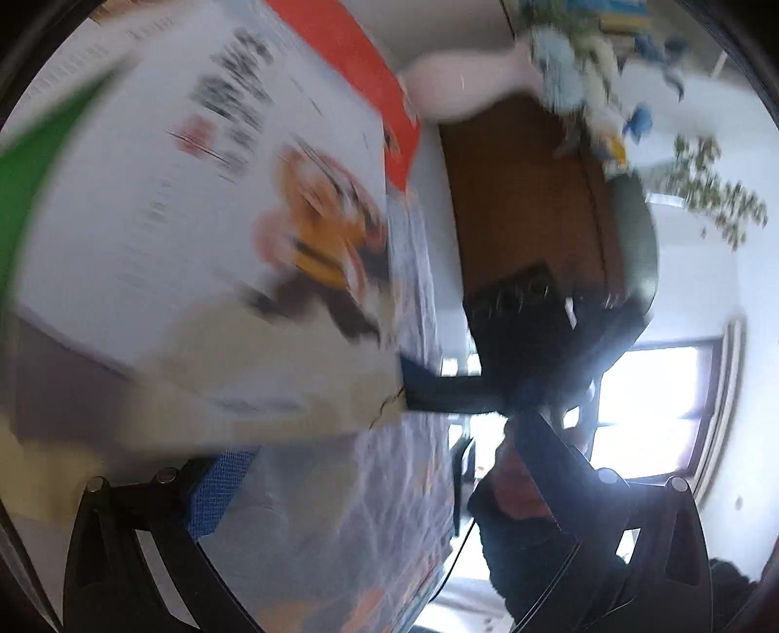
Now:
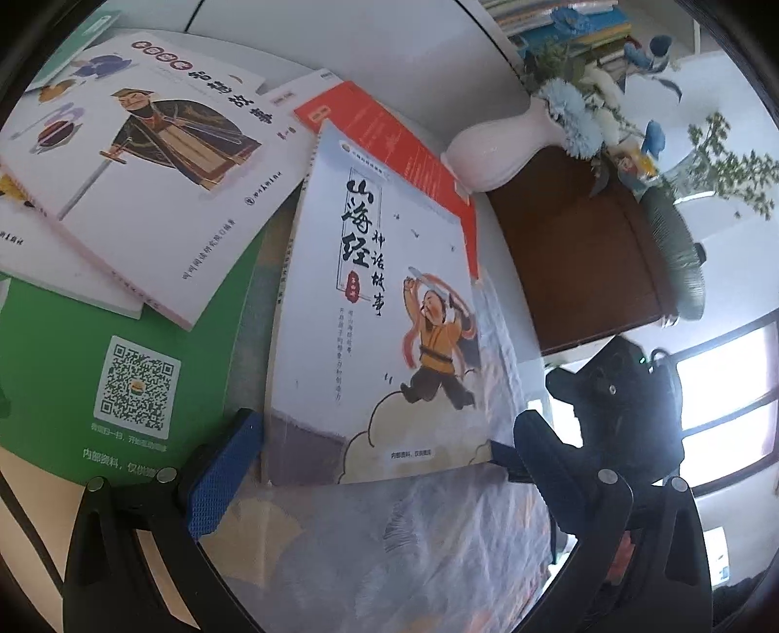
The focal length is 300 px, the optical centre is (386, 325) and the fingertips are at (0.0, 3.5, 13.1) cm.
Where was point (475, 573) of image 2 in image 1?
[358, 548]
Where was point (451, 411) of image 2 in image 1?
[338, 342]
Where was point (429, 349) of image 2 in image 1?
[309, 247]
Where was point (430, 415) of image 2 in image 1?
[300, 343]
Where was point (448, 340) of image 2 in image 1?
[342, 240]
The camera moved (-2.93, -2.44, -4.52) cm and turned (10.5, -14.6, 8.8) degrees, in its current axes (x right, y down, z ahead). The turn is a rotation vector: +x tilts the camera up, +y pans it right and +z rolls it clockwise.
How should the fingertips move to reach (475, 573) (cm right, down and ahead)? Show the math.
Match in image 1: (358, 548)
Lens distortion: too large to triangulate
Depth ≈ 18.1 cm
Right of the camera ≈ 7.6 cm
Down from the camera ≈ 21.0 cm
Offset = (right, down, depth) − fingertips = (7.6, 21.0, 18.1) − (0.0, 3.5, 13.1) = (7.6, 17.5, 5.0) cm
If I closed now, would that point be between the fingertips? no
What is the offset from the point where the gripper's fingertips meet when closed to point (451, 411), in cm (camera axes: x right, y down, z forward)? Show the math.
Match in image 1: (338, 342)
Lens distortion: too large to triangulate
Depth ≈ 19.5 cm
Right of the camera ≈ 4.5 cm
Down from the camera ≈ 5.8 cm
Offset = (right, down, depth) − fingertips = (4.5, 5.8, 19.5) − (0.0, 3.5, 13.1) = (4.5, 2.3, 6.4) cm
If I closed now, would that point be between the fingertips? no
